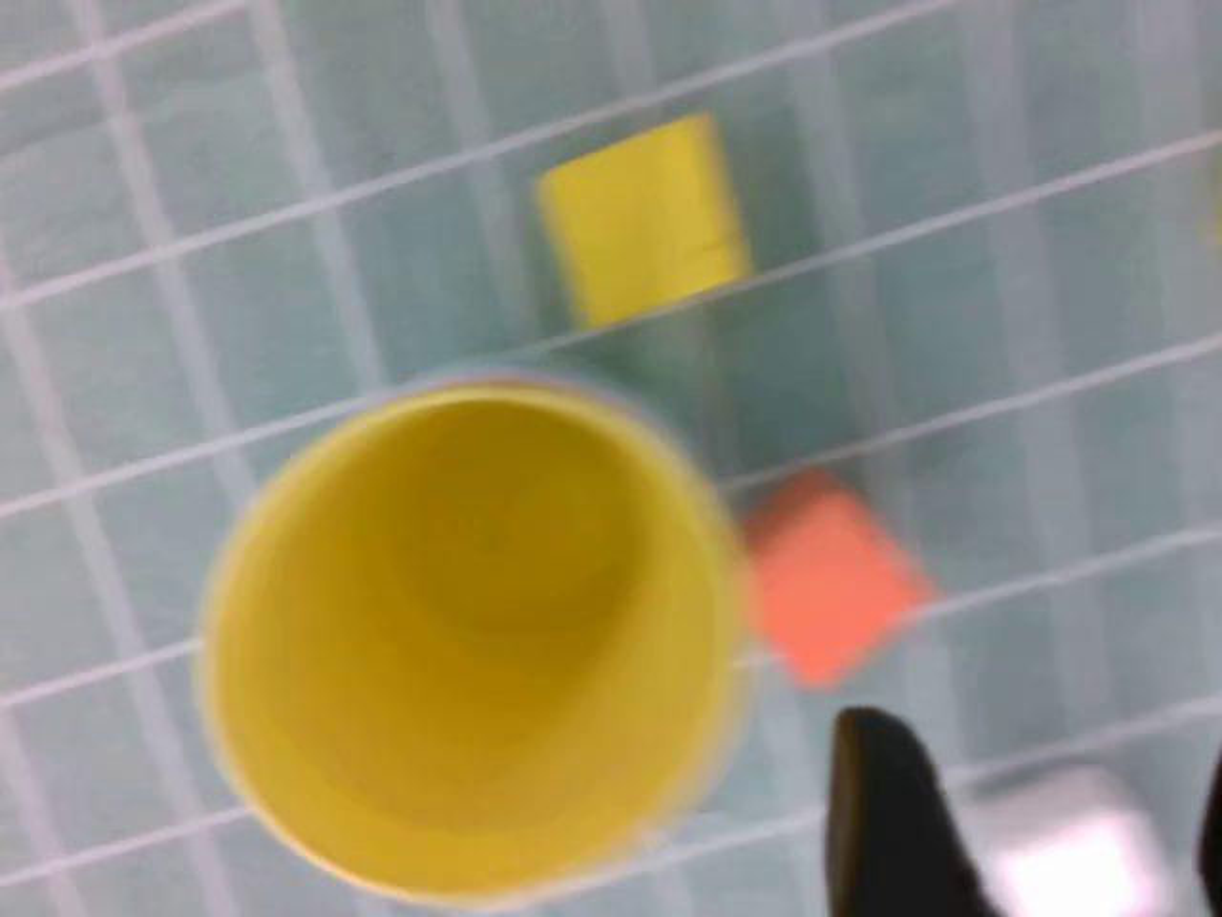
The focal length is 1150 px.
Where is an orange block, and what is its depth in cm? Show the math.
Pixel: (837, 583)
Edges: (762, 511), (876, 645)
Size in the image = √((876 - 762)² + (645 - 511)²) = 176 px
Real size ≈ 4.4 cm
Distance = focal length × real size / size in the image = 1150 × 4.4 / 176 = 28.8 cm
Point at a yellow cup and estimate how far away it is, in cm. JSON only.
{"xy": [482, 583], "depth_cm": 30.0}
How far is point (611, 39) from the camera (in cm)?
29.3
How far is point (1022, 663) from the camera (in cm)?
33.6
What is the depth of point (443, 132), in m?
0.30
